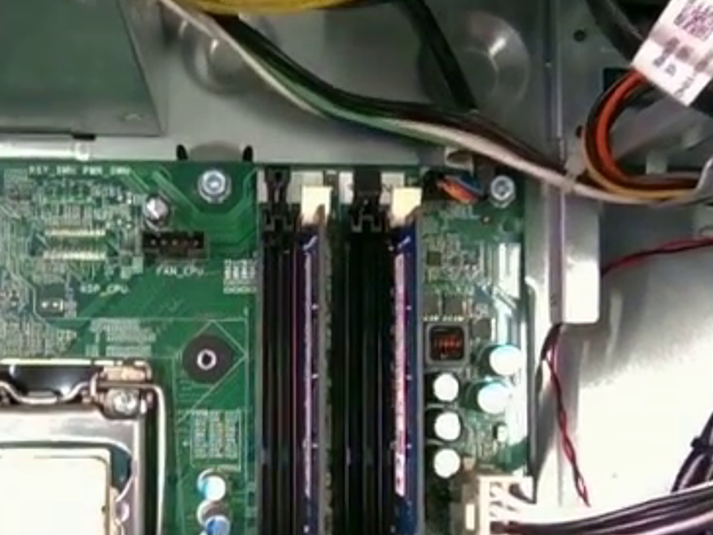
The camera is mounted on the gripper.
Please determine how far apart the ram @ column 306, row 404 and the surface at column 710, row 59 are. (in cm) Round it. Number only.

11

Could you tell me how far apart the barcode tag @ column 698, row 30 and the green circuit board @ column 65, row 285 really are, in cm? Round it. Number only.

14

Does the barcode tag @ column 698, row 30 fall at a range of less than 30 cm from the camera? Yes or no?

Yes

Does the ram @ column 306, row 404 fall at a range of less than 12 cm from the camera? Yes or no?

No

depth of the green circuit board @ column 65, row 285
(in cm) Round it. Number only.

19

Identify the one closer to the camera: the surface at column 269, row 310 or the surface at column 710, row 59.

surface at column 710, row 59

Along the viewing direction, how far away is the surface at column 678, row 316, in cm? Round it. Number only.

23

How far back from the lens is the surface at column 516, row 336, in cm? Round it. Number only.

20

